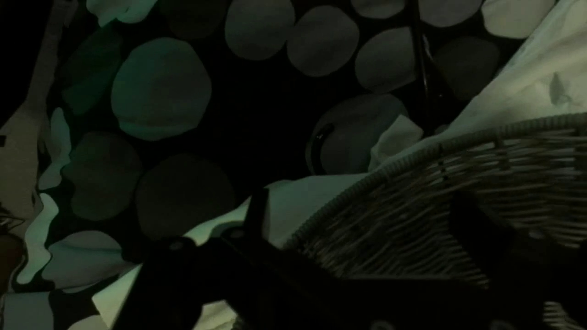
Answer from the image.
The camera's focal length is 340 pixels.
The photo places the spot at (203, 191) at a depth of 11 inches.
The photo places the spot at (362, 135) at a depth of 10 inches.
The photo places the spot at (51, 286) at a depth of 11 inches.
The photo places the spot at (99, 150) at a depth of 11 inches.
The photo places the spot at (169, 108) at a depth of 11 inches.
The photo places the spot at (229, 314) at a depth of 10 inches.
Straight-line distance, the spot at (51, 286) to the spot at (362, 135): 11 inches.
